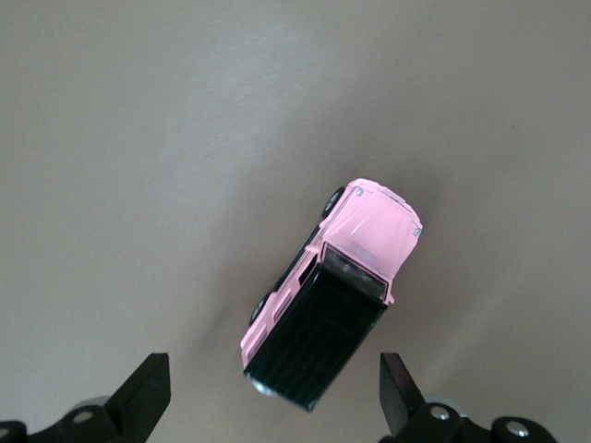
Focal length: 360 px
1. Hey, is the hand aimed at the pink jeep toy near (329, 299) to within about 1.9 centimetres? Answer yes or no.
no
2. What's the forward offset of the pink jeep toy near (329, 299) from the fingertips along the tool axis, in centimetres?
~0.7 centimetres
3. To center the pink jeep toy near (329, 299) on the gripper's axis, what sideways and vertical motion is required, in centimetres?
2.5 centimetres to the right, 2.7 centimetres up
